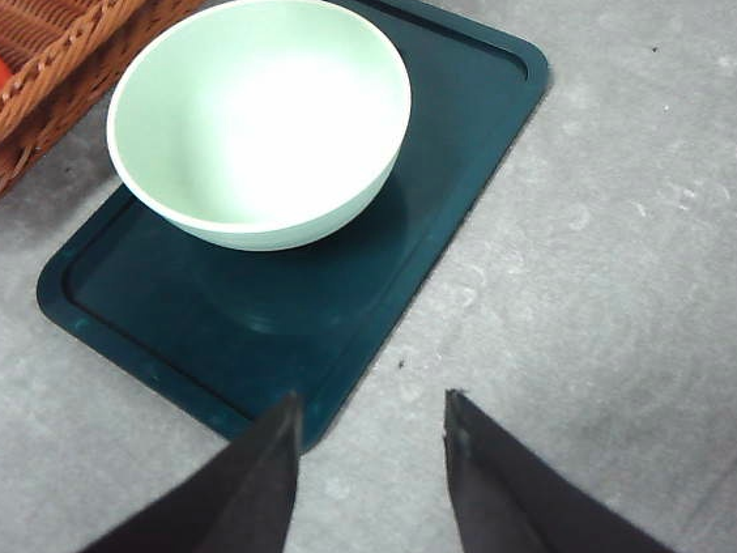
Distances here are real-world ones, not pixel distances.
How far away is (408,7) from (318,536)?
0.298 meters

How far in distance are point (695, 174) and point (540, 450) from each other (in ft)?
0.549

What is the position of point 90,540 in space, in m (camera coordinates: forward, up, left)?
(0.247, -0.109, 0.115)

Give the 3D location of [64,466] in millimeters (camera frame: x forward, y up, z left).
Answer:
(261, -83, 133)

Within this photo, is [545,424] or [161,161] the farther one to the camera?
[161,161]

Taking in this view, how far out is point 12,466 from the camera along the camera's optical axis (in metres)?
0.262

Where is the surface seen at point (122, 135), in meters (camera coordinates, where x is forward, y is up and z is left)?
(0.264, 0.063, 0.110)

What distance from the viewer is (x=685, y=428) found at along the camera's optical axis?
0.827 feet

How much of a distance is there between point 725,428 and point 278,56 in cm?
27.0

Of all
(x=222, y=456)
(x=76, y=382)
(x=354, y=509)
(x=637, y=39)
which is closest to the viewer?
(x=222, y=456)

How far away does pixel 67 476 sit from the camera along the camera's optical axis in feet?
0.849

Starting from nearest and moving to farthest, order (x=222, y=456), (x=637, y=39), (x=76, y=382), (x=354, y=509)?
(x=222, y=456) < (x=354, y=509) < (x=76, y=382) < (x=637, y=39)

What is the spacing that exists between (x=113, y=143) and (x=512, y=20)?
0.244m

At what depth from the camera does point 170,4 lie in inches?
13.79

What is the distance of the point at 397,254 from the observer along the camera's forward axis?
0.292 metres

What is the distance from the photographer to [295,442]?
111 mm

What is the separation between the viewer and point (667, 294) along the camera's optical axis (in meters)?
0.278

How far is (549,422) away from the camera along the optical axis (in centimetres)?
25.6

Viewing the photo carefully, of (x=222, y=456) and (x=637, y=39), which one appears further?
(x=637, y=39)

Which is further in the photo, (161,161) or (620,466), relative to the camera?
(161,161)

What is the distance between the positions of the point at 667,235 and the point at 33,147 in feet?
1.104

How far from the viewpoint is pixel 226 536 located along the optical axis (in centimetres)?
7.7

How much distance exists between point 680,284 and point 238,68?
242 mm
